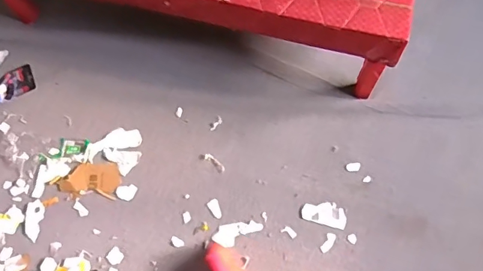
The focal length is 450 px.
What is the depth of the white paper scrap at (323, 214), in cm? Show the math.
Opposite edges: (301, 208), (346, 221)
Real size: about 13.1 cm
Size in the image = sqrt((346 - 301)^2 + (221 - 208)^2) = 47 px
Distance = focal length * real size / size in the image = 450 * 13.1 / 47 = 125.4 cm
